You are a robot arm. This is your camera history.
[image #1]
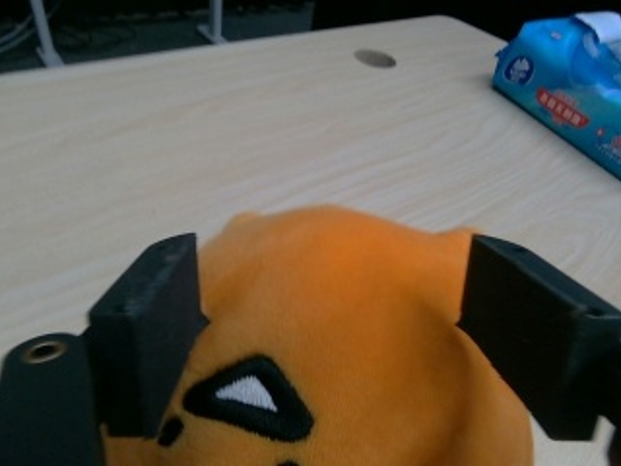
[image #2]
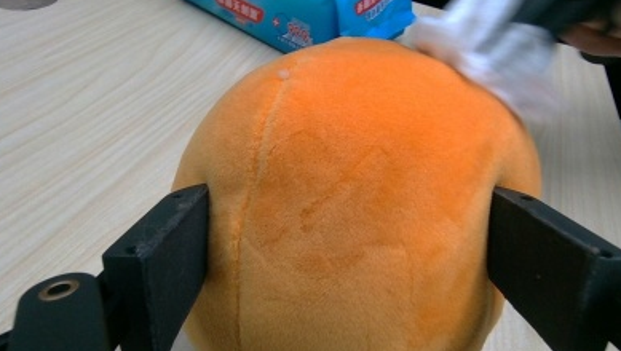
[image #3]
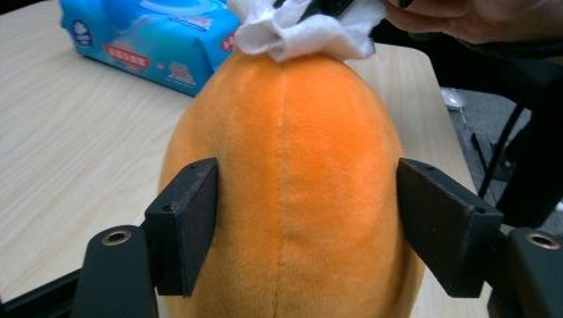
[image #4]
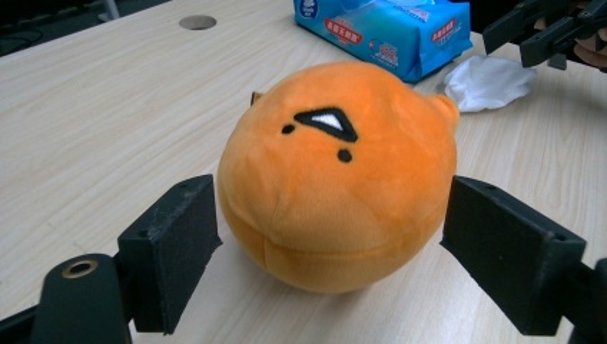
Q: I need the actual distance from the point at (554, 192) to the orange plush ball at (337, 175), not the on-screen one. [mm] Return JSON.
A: {"value_mm": 238}
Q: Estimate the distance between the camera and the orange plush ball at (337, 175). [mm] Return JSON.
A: {"value_mm": 120}
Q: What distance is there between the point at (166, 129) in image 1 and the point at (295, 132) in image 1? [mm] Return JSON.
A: {"value_mm": 102}
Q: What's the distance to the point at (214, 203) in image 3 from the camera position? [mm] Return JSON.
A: {"value_mm": 84}
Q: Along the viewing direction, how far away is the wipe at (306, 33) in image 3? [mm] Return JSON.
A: {"value_mm": 98}
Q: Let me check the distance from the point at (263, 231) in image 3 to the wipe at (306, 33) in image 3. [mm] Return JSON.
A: {"value_mm": 67}
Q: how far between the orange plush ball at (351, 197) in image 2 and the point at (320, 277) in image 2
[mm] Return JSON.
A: {"value_mm": 18}
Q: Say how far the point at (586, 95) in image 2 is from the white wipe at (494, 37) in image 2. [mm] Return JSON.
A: {"value_mm": 278}
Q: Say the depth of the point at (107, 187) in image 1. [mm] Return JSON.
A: {"value_mm": 263}
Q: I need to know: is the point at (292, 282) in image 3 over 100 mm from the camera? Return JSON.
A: {"value": false}
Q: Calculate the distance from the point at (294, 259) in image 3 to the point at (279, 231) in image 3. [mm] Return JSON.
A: {"value_mm": 8}
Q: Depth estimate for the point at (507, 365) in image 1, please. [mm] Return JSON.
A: {"value_mm": 88}
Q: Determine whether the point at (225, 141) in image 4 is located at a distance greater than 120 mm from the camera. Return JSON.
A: {"value": true}
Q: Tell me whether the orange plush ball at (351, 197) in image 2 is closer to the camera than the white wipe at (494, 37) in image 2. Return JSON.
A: {"value": true}
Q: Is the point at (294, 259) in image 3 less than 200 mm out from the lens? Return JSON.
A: {"value": true}
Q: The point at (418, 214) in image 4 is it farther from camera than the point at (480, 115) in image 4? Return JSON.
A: {"value": false}
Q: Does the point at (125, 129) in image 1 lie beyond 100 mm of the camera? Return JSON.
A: {"value": true}
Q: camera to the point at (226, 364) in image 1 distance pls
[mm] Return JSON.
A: {"value_mm": 111}
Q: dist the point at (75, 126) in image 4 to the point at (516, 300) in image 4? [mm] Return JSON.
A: {"value_mm": 324}
